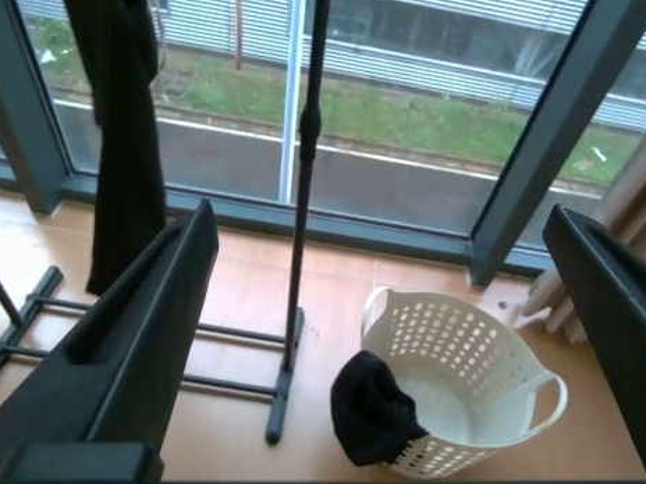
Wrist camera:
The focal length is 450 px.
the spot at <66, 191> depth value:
152 centimeters
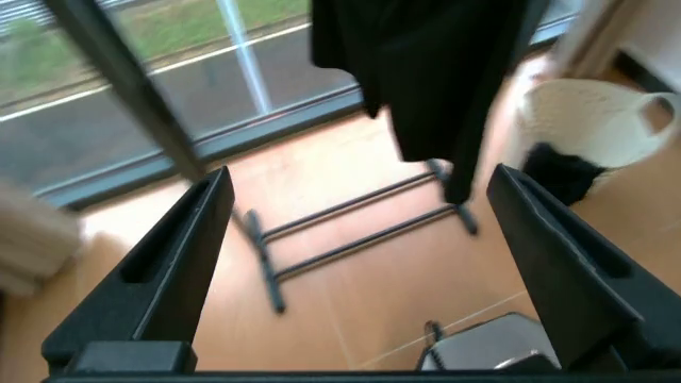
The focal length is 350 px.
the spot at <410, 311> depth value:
118 centimeters
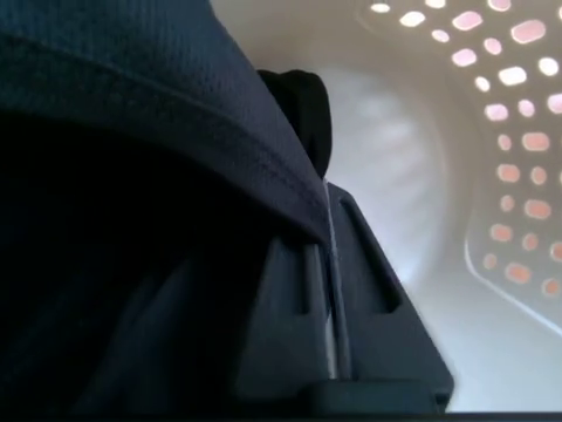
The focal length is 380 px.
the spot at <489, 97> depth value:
35 centimeters
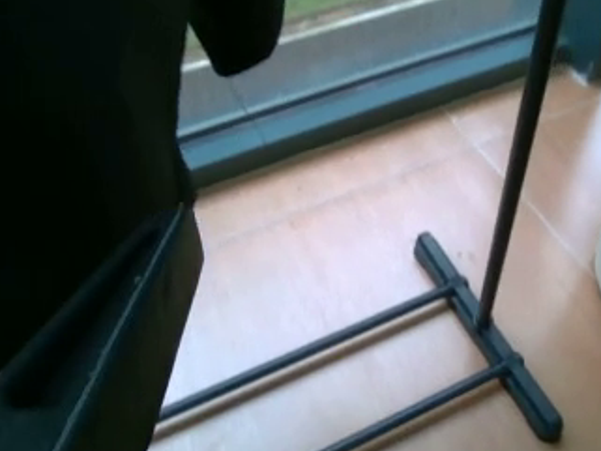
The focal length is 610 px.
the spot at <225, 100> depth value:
122 centimeters
